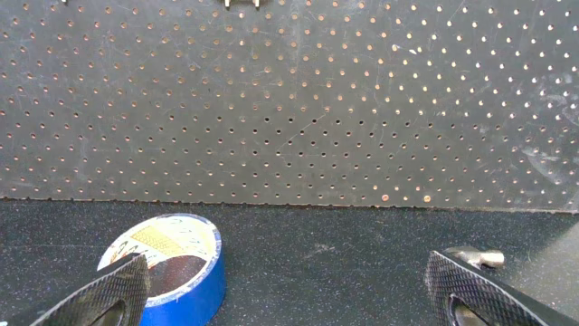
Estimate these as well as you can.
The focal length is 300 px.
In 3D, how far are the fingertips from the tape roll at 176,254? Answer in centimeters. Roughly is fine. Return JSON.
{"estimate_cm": 22}
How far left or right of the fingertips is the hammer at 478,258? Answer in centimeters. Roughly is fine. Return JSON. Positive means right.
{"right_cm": 18}
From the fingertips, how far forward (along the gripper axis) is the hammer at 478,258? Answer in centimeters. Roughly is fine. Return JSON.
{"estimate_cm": 13}
